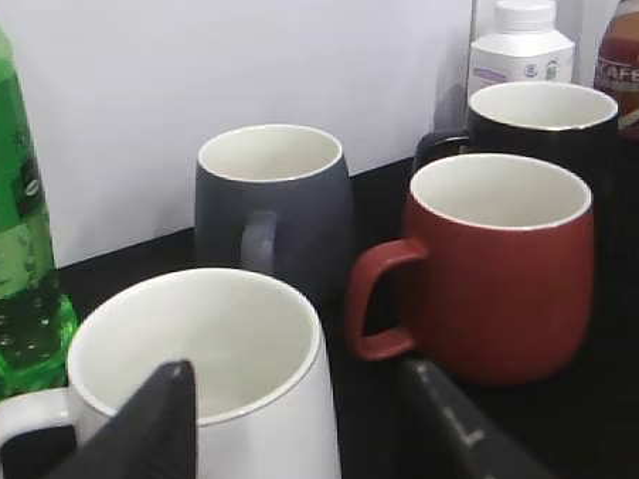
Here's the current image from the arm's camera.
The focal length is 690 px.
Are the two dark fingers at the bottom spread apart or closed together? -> spread apart
is the grey mug at (274, 210) behind point (157, 94) depth-wise
True or false? -> false
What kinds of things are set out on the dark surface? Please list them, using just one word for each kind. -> mugs, bottles
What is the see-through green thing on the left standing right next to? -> the white mug
what is distance of the red mug at (499, 269) to the camera
I need it in meters. -> around 0.292 m
